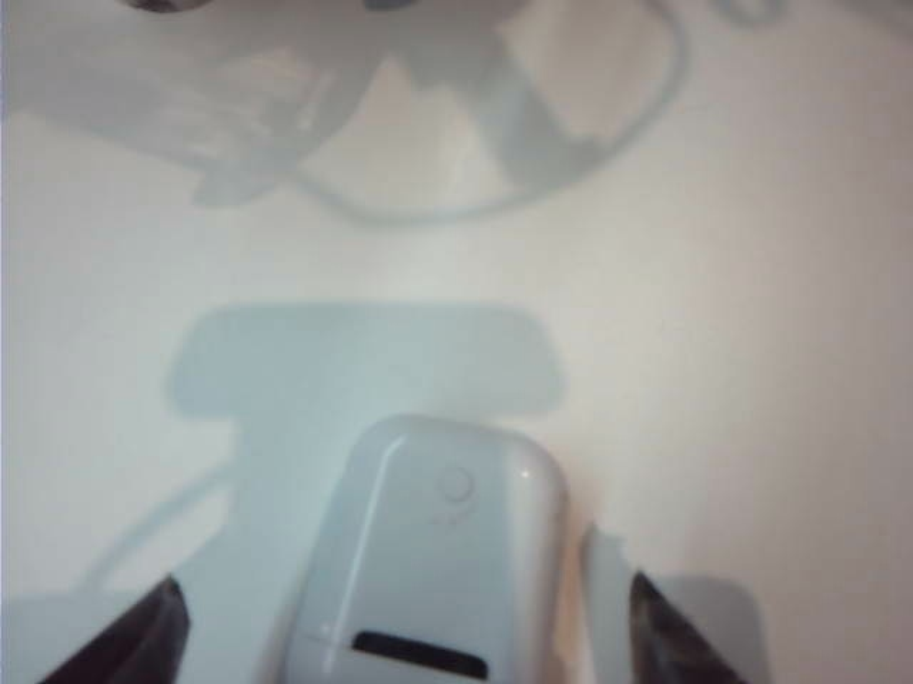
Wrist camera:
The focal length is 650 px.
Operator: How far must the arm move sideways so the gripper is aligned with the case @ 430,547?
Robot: Right by 0.1 inches
